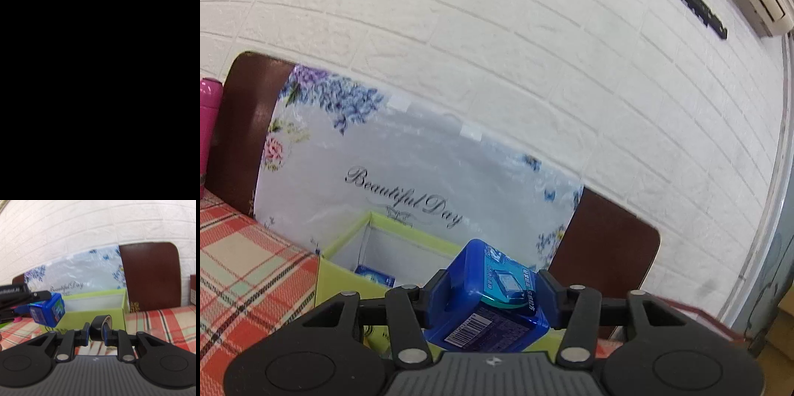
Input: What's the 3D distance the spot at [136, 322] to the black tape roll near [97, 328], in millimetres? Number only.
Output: 237
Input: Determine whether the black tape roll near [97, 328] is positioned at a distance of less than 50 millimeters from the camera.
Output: no
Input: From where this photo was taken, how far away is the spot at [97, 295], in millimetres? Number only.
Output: 412
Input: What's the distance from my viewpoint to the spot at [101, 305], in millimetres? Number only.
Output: 418
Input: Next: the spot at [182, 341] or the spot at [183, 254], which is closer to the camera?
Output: spot at [182, 341]
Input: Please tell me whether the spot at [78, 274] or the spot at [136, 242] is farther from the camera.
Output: spot at [78, 274]
